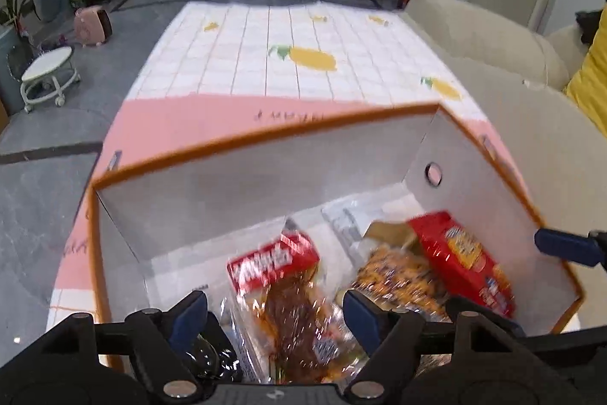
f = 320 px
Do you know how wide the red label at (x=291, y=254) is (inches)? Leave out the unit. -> 1.1
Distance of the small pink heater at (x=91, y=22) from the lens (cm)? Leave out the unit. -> 125.8
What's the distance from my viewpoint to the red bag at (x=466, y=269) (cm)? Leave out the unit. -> 20.3
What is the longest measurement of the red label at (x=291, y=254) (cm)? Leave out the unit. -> 6.6
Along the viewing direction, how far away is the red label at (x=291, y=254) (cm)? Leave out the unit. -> 23.2
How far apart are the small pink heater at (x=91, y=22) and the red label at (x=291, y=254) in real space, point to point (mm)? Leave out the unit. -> 1792
